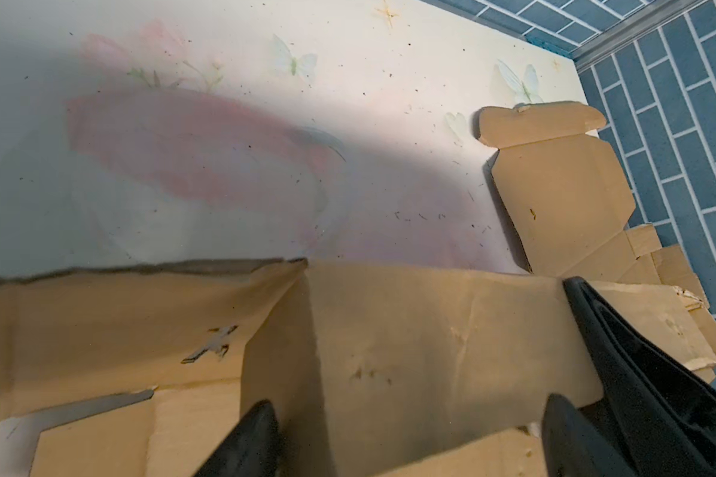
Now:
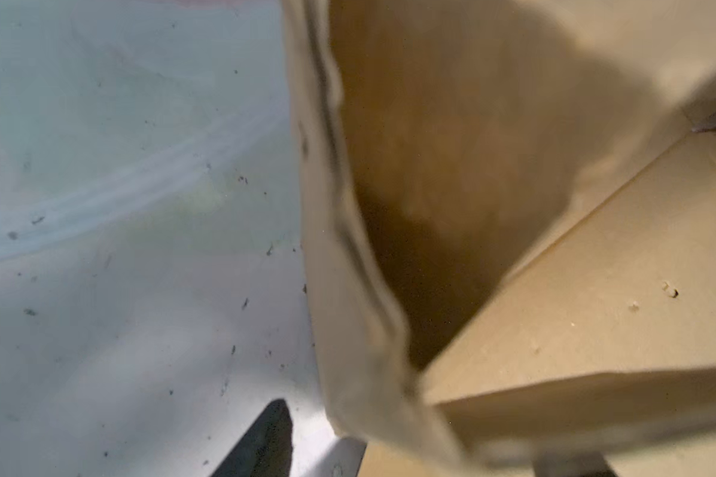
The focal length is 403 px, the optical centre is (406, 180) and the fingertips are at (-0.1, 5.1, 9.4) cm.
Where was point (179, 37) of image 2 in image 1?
[157, 223]
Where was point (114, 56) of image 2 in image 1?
[94, 227]
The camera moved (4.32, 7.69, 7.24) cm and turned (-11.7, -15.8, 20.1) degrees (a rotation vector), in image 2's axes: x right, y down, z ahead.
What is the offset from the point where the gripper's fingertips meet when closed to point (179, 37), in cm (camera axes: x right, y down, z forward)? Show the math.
In image 1: (157, 223)
Lens distortion: small, but non-square pixels can throw off triangulation
Depth ~ 20.4 cm
Right of the camera ~ -11.5 cm
Down from the camera ~ -6.8 cm
From the fingertips = (right, down, depth) - fingertips = (-11.5, -6.8, 20.4) - (-0.1, 5.1, 9.4) = (-11.4, -11.9, 11.0) cm
Would closing now pinch that exact spot? no
